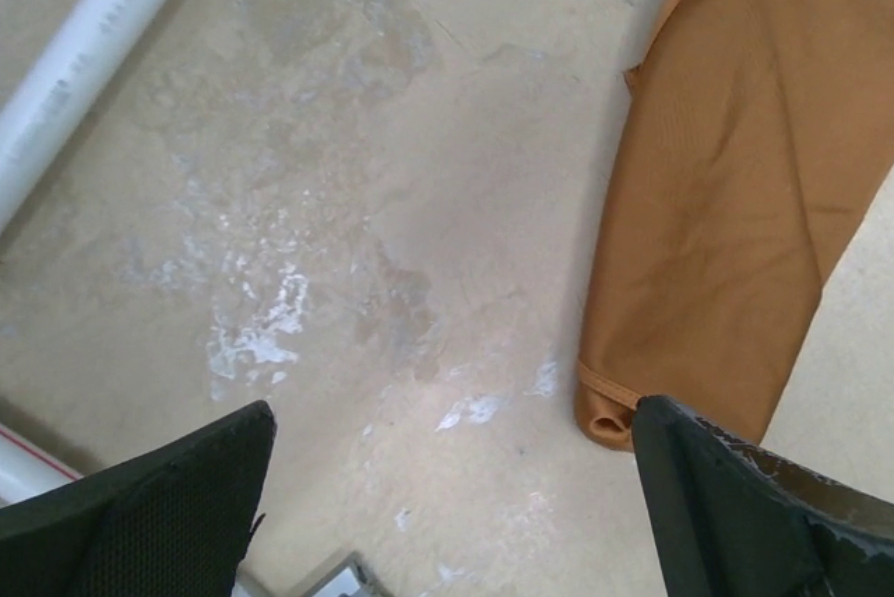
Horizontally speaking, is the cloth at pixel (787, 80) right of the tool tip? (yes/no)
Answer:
Yes
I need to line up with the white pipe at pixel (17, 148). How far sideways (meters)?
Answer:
0.203m to the left
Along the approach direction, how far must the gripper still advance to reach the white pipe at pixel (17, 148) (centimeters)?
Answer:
14.8cm
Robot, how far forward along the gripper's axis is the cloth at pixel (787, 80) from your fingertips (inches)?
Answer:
7.2in
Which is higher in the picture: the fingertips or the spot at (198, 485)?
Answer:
The fingertips
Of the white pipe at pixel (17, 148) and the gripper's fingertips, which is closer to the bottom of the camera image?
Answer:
The gripper's fingertips
